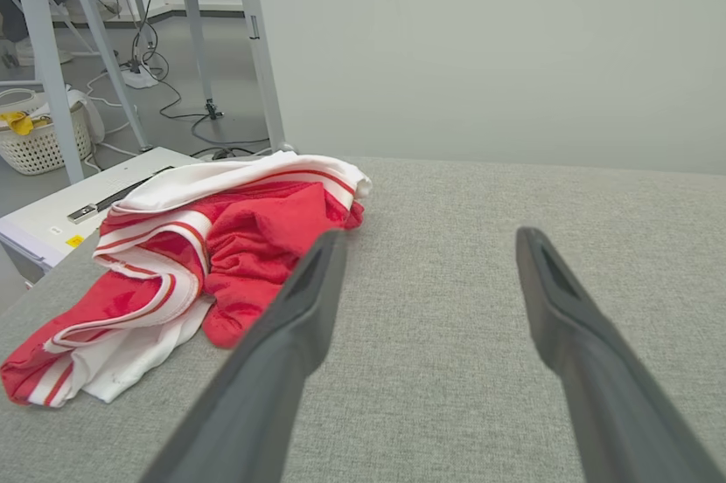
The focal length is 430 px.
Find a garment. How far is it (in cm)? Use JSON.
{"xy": [205, 262], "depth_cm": 25.6}
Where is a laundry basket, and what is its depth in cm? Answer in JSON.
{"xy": [30, 137], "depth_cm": 97.9}
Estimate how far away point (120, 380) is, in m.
0.219
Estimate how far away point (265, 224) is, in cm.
24.6
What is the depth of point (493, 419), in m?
0.208
